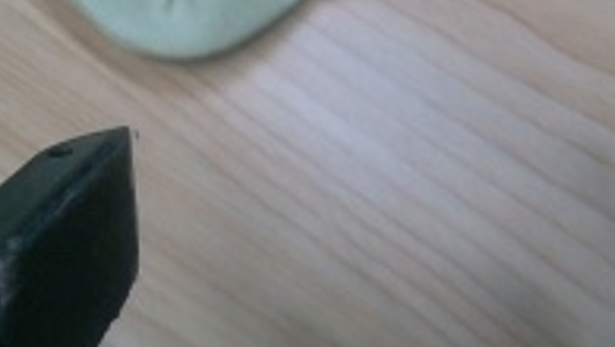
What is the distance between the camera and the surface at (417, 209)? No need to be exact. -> About 14 cm from the camera.
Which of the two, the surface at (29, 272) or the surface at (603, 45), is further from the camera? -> Farther: the surface at (603, 45)
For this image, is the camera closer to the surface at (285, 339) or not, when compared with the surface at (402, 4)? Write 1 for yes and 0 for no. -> 1
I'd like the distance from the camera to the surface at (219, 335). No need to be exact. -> Roughly 13 cm.
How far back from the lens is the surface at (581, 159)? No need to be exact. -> I'd estimate 14 cm.
